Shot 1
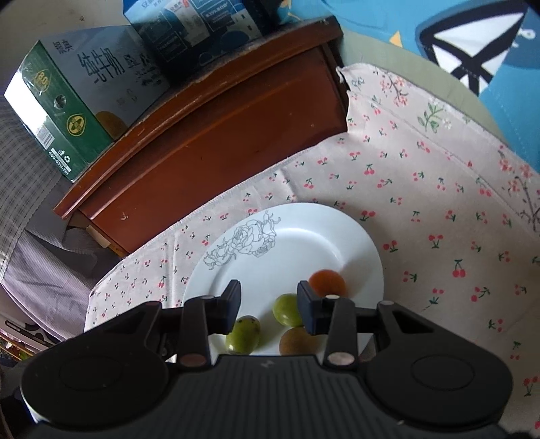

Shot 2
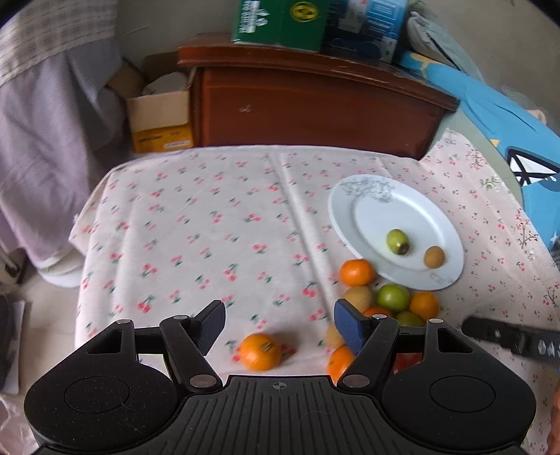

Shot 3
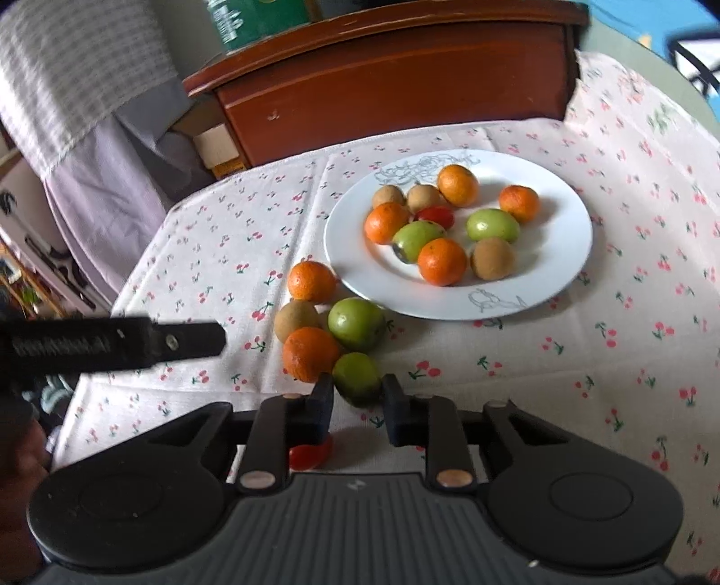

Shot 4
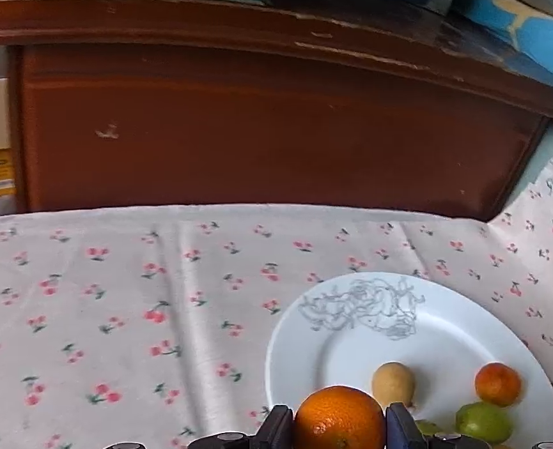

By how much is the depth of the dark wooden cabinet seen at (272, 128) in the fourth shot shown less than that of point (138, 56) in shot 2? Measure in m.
0.163 m.

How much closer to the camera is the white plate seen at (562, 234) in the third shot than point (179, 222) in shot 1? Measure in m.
0.182 m.

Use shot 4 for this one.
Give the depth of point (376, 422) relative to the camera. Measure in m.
0.132 m.

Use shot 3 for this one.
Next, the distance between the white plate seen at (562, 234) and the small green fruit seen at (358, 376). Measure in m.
0.172 m.

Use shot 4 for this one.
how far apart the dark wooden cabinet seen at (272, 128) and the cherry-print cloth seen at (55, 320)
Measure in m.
0.197 m.

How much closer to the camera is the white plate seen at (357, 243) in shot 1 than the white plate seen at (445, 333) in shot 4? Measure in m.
0.108 m.

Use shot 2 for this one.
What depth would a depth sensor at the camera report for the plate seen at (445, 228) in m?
0.331 m.

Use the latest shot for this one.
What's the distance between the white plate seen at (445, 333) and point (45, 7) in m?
0.338 m.

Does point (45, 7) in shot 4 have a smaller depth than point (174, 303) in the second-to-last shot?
Yep.

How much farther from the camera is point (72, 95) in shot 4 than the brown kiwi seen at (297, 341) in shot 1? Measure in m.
0.119 m.

